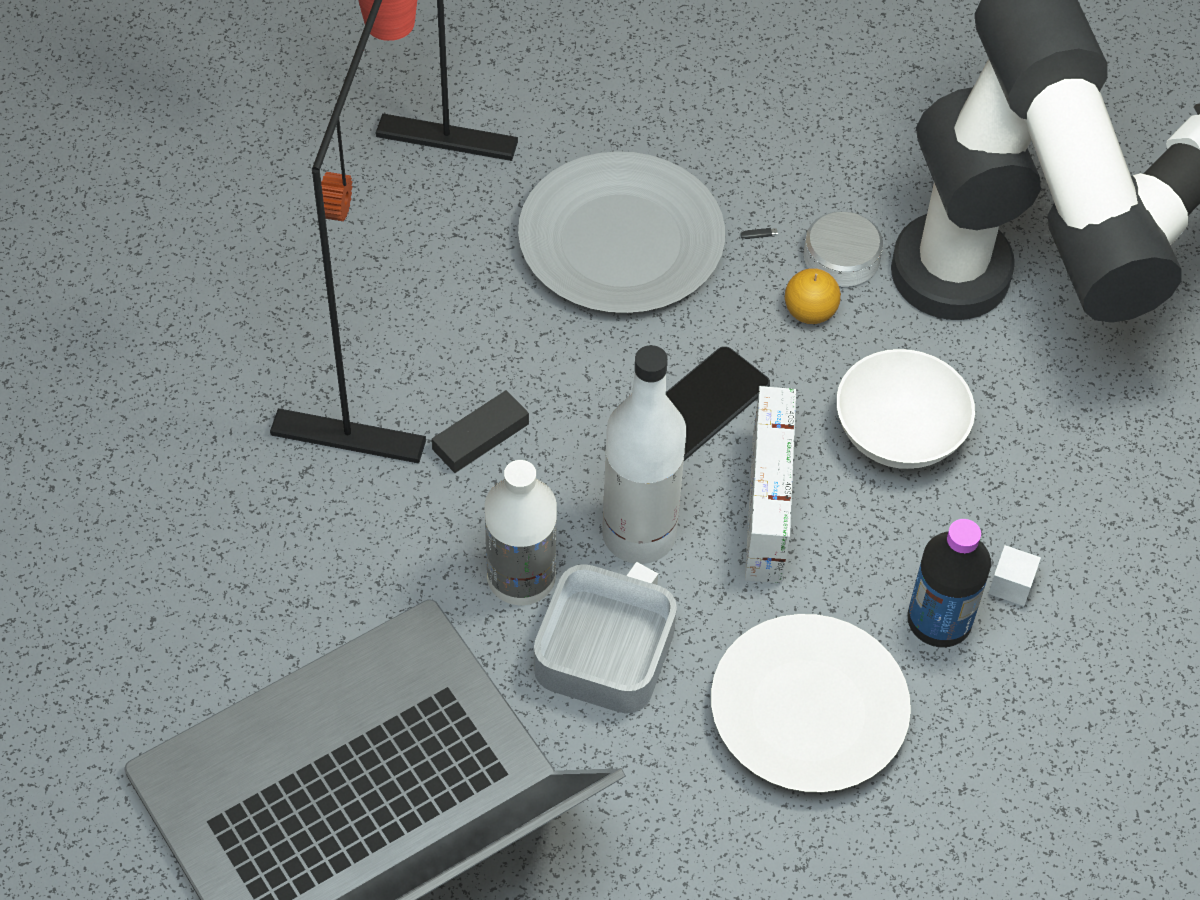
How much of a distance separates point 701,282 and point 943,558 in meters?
0.481

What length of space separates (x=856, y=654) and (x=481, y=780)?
15.37 inches

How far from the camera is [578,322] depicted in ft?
8.235

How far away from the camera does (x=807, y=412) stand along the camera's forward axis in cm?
245.0

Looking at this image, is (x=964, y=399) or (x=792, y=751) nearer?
(x=792, y=751)

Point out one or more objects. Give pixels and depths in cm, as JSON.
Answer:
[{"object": "box", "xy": [771, 485], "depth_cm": 228.8}, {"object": "phone", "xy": [715, 395], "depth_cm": 245.0}]

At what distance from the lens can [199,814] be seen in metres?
2.165

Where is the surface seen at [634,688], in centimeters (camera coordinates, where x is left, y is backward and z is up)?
(-3.3, -221.1, -22.8)

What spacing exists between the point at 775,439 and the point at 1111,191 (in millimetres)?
408

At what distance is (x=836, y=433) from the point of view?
2436mm

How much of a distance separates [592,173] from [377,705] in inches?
27.75

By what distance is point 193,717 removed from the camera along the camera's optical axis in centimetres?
223.4

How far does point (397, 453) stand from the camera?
7.861 feet

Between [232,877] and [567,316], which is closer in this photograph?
[232,877]

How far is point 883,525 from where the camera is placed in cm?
237.4

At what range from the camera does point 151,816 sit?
216.5cm

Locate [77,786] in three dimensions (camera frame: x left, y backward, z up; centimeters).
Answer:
(49.5, -219.1, -31.9)

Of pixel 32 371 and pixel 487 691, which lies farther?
pixel 32 371
